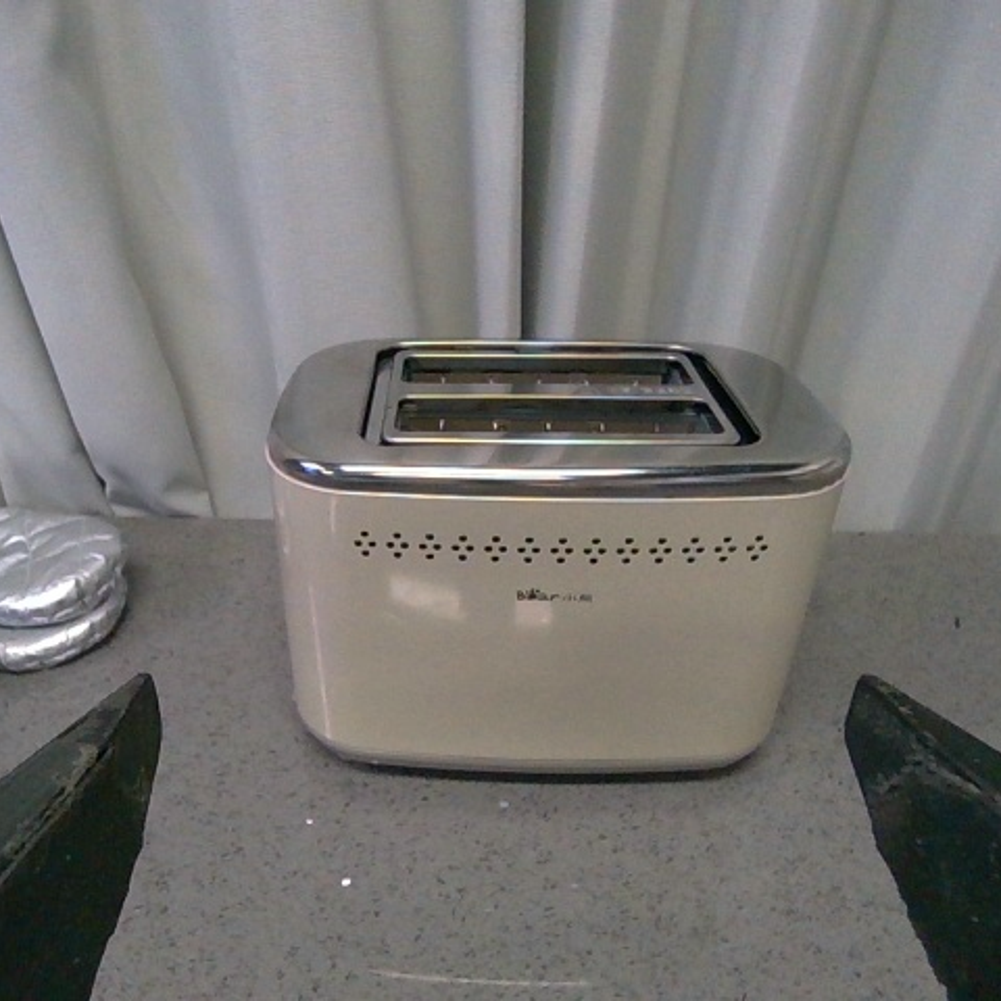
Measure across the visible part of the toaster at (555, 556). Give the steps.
Real size ~ 22.6 cm
Endpoints: (280, 556), (820, 556)
Apparent size = 820 - 280 = 540 px
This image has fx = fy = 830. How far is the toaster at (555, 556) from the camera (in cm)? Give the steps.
Distance = focal length * real size / apparent size = 830 * 22.6 / 540 = 34.7 cm
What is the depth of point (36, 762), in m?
0.081
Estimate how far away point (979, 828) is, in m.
0.078
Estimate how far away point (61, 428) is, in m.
0.584
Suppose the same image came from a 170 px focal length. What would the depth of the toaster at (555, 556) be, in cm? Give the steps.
Distance = focal length * real size / apparent size = 170 * 22.6 / 540 = 7.1 cm
